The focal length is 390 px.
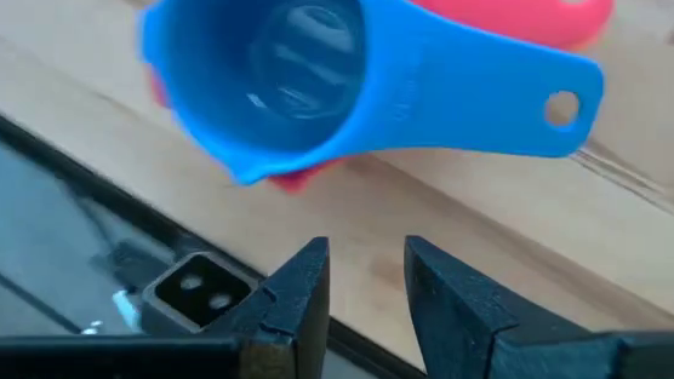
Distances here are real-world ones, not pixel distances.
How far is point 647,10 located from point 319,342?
156mm

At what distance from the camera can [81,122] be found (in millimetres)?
234

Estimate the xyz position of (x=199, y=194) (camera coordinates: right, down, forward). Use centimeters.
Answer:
(-7.8, 0.3, 22.3)

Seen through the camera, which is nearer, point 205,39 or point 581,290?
point 205,39

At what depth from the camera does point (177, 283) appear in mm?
197

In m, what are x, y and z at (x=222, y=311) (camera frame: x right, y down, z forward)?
(-0.057, 0.060, 0.193)

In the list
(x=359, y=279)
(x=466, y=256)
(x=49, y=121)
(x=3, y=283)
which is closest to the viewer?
(x=466, y=256)

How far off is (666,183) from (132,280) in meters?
0.243

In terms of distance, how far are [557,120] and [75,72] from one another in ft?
0.827

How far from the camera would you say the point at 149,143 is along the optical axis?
0.729ft

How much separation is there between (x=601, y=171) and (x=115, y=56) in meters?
0.242

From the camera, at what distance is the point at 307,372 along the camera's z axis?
67mm

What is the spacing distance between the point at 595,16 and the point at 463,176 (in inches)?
2.96

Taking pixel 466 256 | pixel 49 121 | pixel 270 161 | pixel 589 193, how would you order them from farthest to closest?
pixel 49 121 → pixel 466 256 → pixel 589 193 → pixel 270 161

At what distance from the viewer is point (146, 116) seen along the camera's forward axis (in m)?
0.217

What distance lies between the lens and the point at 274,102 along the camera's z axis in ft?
0.530

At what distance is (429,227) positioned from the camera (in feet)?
0.608

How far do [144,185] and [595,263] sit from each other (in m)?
0.238

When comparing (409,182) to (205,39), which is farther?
(409,182)

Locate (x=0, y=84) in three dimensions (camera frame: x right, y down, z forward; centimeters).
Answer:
(-21.6, -6.8, 24.6)

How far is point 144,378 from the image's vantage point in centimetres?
3.5

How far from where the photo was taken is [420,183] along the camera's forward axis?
0.591 ft

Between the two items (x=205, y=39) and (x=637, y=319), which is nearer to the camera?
(x=205, y=39)
